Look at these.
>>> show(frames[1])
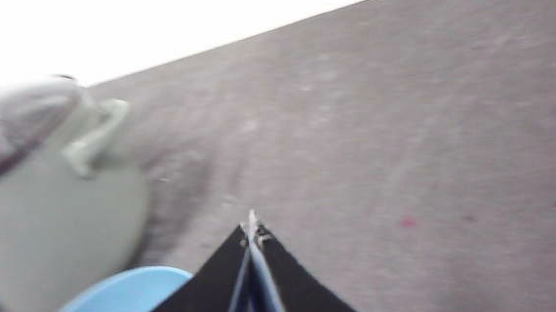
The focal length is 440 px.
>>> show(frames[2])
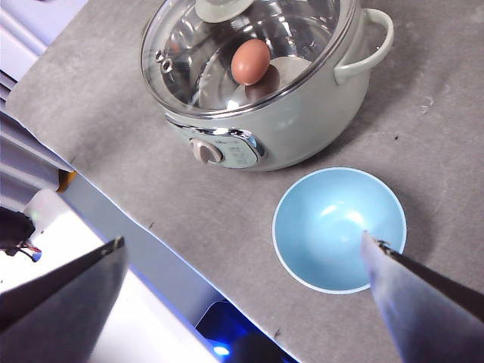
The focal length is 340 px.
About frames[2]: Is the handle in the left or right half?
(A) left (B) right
(B) right
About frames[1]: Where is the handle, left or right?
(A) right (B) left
(B) left
